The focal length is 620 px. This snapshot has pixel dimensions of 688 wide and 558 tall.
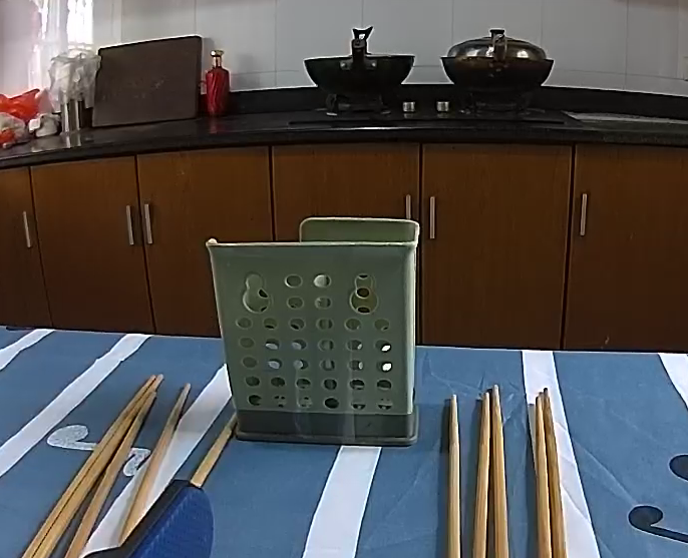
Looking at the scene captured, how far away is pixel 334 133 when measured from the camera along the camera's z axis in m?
1.520

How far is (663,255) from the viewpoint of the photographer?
1483 millimetres

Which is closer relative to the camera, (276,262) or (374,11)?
(276,262)

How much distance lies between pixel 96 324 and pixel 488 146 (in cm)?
123.4

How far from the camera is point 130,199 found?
1.642 meters

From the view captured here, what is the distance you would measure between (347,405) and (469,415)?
9.9cm

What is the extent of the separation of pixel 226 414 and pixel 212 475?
8.2 cm

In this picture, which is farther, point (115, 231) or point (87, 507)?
point (115, 231)

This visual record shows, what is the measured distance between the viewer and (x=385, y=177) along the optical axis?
1534 mm

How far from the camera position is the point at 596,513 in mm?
325

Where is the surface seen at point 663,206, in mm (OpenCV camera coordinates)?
(818, -196, 1446)

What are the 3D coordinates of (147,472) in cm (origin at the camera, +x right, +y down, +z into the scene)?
(-13.6, 12.6, 38.9)

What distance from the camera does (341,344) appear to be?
40.1 centimetres

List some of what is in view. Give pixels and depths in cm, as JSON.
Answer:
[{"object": "green perforated utensil holder", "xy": [322, 346], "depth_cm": 40.5}]

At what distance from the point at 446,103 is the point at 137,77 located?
3.669 ft

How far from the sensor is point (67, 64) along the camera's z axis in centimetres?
202.6

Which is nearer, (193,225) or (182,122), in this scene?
(193,225)

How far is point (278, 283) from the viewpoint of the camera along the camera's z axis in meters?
0.391
